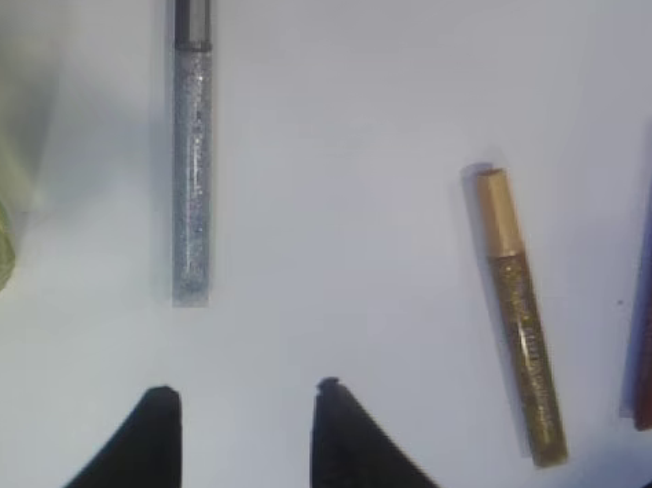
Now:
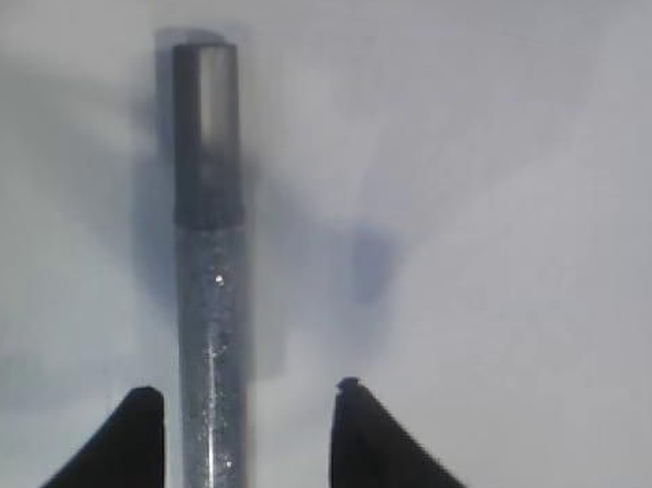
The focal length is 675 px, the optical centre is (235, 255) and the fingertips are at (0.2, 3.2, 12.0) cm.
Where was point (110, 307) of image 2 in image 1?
[133, 104]
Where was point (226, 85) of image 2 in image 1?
out of view
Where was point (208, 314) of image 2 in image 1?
[190, 100]
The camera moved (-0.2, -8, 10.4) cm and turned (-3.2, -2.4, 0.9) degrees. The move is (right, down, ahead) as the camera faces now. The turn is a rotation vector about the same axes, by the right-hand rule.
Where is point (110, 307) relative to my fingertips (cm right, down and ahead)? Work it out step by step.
In image 1: (133, 104)
Lens distortion: small
Corrected for the turn = (133, 104) rotated by (3.2, 2.4, -0.9) degrees = (158, 66)
Shift in y = 66 - 307 = -241 px
Pixels from centre = 66 - 255 = -189 px
Depth = (focal length * move down - pixels from centre * move ahead) / shift = (675 * (-8) - (-189) * 10.4) / (-241) = (-5400 - (-1965.6)) / (-241) = -3434.4 / (-241) = 14.3 cm
Right of the camera = (x - centre x) * depth / focal length = (110 - 235) * 14.3 / 675 = -2.6 cm
Down from the camera = (y - centre y) * depth / focal length = (307 - 255) * 14.3 / 675 = 1.1 cm
From the fingertips = (right, down, depth) - fingertips = (-2.6, 1.1, 14.3) - (0.2, 3.2, 12.0) = (-2.8, -2.1, 2.3) cm
Between the fingers? no
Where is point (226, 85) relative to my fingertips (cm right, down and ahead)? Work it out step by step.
In image 1: out of view, so can't triangulate
Depth ≈ 11.8 cm
Right of the camera = (x - centre x) * depth / focal length = (226 - 235) * 11.8 / 675 = -0.2 cm
Down from the camera = (y - centre y) * depth / focal length = (85 - 255) * 11.8 / 675 = -3.0 cm
From the fingertips = (right, down, depth) - fingertips = (-0.2, -3.0, 11.8) - (0.2, 3.2, 12.0) = (-0.4, -6.2, -0.2) cm
Between the fingers? no
